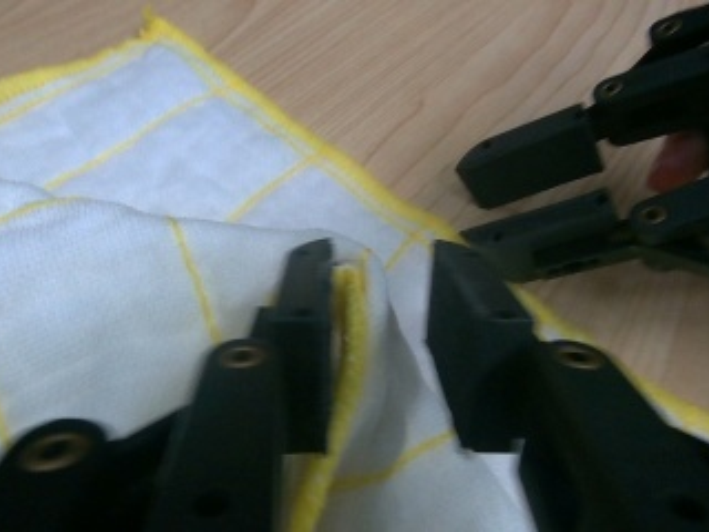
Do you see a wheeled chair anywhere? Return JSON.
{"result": false}

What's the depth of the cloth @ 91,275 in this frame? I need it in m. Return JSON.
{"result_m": 0.098}

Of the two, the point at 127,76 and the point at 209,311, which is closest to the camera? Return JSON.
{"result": "point at 209,311"}

